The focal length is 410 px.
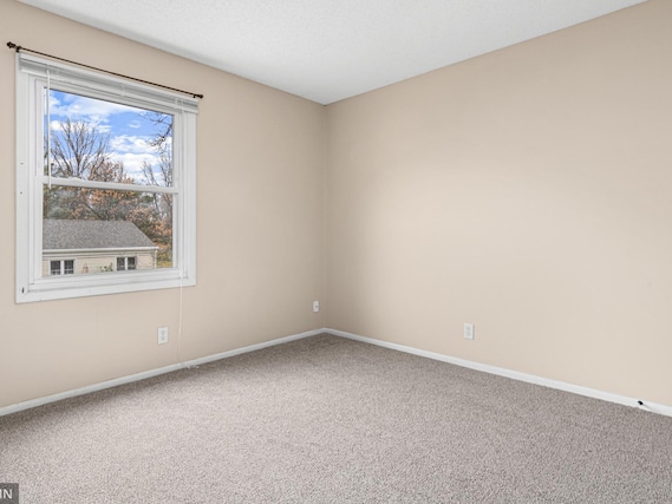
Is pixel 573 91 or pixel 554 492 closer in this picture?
pixel 554 492

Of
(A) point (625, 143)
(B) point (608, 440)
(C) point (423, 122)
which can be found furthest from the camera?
(C) point (423, 122)

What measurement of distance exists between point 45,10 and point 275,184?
2.11 metres

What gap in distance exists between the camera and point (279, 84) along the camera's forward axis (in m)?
3.86

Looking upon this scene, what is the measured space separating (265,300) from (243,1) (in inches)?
97.1

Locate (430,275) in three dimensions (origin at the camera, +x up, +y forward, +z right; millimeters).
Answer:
(-208, 3693, 829)

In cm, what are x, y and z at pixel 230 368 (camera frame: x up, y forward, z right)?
(-95, 332, -85)

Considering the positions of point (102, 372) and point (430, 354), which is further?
point (430, 354)

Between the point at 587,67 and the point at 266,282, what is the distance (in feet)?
9.87

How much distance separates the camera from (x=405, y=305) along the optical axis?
3.87 meters

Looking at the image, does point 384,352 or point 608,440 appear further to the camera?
point 384,352

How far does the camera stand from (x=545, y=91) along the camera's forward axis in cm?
301

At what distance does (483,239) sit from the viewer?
11.0ft

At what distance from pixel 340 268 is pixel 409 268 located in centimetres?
85

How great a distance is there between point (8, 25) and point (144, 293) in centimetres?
187

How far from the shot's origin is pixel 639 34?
263cm

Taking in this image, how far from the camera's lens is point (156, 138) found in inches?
125

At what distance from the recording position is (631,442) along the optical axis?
88.5 inches

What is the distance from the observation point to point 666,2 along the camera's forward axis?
8.35 feet

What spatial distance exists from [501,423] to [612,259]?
130cm

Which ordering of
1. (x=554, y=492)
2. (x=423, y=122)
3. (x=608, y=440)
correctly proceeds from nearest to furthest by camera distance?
(x=554, y=492), (x=608, y=440), (x=423, y=122)

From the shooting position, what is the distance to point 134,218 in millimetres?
3071

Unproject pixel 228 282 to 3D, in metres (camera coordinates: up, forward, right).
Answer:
(-0.27, 3.62, -0.95)
